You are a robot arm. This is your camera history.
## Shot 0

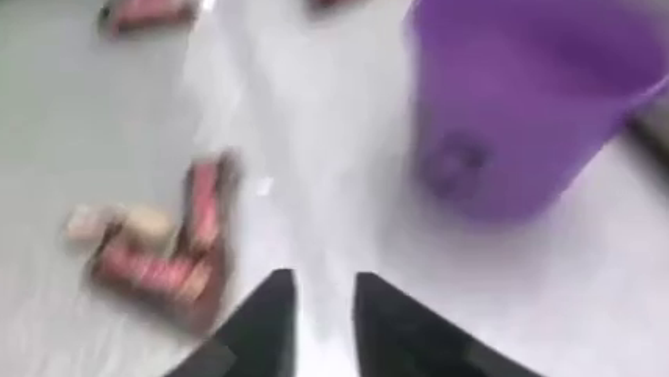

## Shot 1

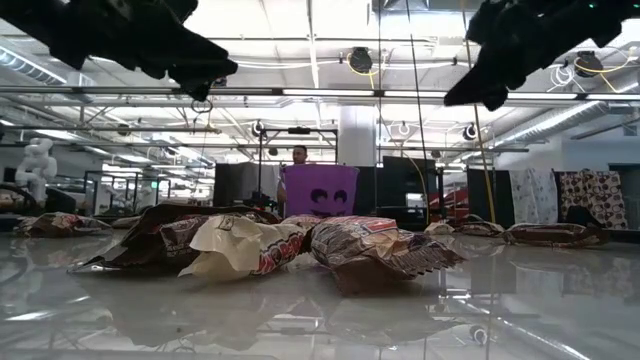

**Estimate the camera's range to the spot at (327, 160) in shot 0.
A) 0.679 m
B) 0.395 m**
B

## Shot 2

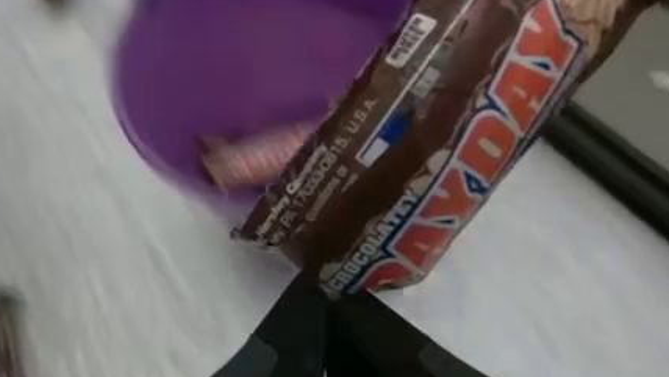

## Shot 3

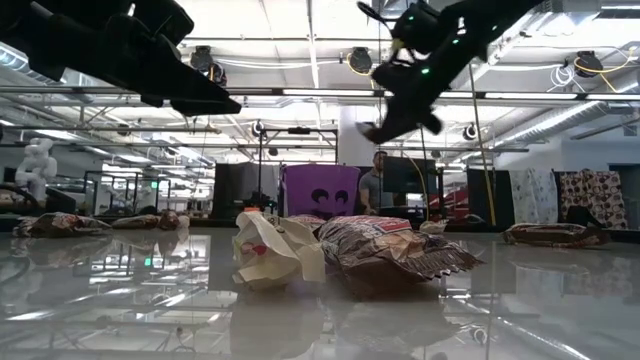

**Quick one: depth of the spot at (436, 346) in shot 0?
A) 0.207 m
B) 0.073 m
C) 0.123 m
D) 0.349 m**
B

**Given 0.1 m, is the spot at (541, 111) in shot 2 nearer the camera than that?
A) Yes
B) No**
A

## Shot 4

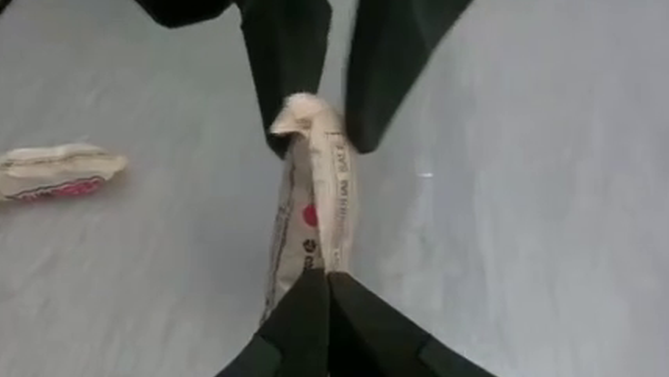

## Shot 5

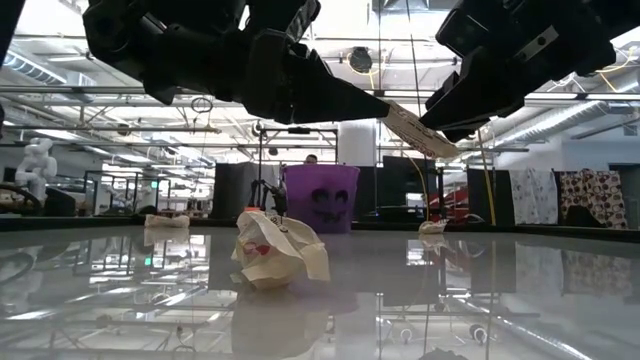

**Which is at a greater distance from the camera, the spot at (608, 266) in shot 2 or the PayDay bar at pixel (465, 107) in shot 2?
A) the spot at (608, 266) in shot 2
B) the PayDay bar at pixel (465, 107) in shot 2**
A

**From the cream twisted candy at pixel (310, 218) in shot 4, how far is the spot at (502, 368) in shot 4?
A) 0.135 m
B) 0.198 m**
A

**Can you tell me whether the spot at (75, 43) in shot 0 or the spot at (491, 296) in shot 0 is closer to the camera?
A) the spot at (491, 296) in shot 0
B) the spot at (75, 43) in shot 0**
A

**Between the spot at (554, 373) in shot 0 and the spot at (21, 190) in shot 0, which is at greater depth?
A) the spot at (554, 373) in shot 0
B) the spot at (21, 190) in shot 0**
B

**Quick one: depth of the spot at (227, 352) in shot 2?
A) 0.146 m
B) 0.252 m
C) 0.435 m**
B

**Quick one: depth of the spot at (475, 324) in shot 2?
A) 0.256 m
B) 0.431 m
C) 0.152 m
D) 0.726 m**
A

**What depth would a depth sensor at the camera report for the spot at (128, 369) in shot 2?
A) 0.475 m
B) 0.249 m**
B

